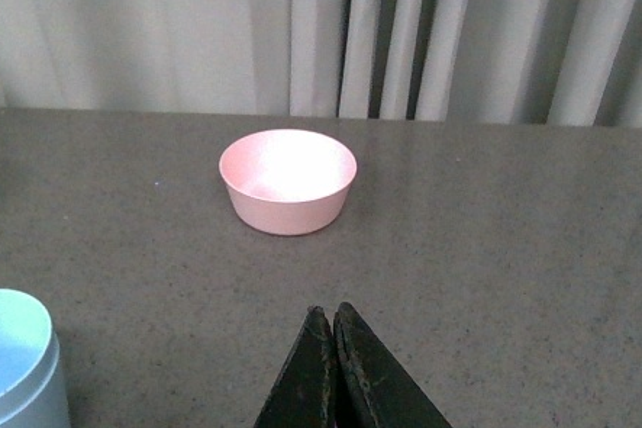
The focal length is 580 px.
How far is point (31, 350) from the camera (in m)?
0.317
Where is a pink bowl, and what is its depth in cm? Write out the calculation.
Position in the image: (287, 177)
Opposite edges: (225, 182), (351, 182)
Apparent size = 351 − 225 = 126 px
True size ≈ 11.3 cm
Distance from the camera = focal length × true size ÷ apparent size = 580 × 11.3 ÷ 126 = 52.0 cm
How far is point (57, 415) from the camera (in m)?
0.294
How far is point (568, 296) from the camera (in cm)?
43.7
